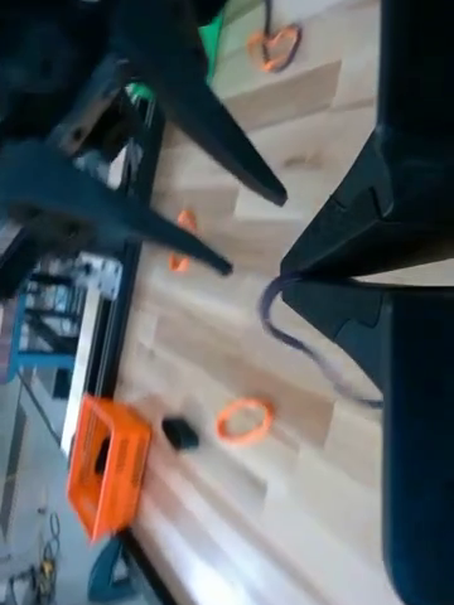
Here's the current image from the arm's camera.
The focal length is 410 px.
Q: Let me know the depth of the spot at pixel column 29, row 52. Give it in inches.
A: 5.4
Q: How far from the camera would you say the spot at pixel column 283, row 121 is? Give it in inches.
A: 15.0
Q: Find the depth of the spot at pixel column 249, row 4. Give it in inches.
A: 17.6
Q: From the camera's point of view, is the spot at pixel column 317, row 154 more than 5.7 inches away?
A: Yes.
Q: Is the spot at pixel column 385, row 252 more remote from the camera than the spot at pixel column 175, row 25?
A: No.
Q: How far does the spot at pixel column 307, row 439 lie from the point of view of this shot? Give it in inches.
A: 12.4
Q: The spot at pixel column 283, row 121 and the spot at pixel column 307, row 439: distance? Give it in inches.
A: 11.1
